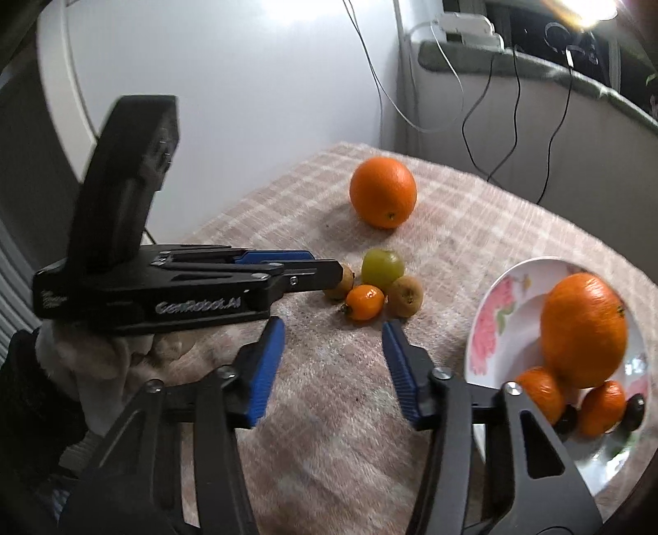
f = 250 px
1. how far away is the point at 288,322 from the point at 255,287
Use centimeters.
I'd say 9.4cm.
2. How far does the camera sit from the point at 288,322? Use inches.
Looks like 7.2in.
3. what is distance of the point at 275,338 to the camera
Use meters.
0.106m, roughly.
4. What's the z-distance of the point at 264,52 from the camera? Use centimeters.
Approximately 26.2cm.
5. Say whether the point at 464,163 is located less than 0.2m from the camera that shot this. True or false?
False
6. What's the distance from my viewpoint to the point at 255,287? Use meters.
The point at 255,287 sits about 0.095m away.
